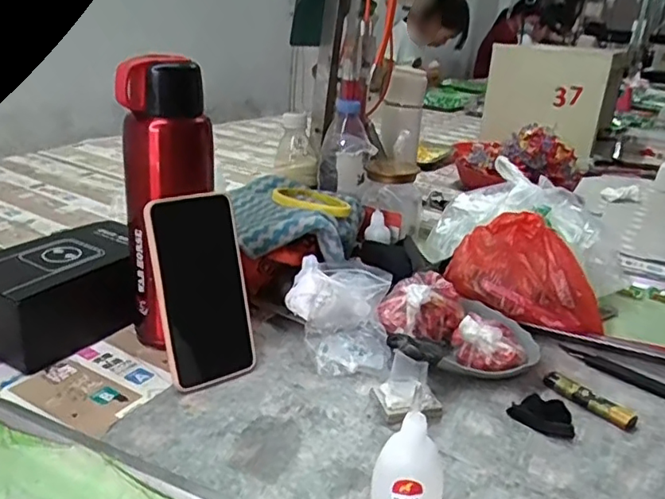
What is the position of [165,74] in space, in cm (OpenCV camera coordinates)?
(-13.7, -14.4, 47.7)

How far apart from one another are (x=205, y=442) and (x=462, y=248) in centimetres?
33.9

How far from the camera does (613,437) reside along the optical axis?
0.473 meters

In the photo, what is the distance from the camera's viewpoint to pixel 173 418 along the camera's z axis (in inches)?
18.07

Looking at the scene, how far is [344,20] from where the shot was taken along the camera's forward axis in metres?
0.844

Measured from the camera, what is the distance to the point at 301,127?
763 millimetres

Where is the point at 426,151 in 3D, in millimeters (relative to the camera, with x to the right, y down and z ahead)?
(215, -224, 1328)

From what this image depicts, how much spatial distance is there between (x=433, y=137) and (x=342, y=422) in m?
1.332

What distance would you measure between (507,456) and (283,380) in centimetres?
19.6

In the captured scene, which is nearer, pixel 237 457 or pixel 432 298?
pixel 237 457

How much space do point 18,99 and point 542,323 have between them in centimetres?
227.1

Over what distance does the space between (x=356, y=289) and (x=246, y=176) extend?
57.2cm

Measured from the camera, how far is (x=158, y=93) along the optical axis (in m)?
0.480

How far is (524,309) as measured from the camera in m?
0.600

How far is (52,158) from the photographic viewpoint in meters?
1.088

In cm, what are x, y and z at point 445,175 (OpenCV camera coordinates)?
(23.7, -15.6, 122.4)

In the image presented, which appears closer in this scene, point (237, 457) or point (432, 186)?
point (237, 457)

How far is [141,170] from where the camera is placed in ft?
1.648

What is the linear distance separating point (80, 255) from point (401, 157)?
437mm

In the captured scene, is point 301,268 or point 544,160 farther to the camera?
point 544,160

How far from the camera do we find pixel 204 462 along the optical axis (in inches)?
16.45

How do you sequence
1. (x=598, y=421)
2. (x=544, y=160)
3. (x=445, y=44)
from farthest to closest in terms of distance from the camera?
(x=445, y=44), (x=544, y=160), (x=598, y=421)

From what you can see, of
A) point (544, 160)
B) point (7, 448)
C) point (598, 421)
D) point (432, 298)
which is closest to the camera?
point (7, 448)
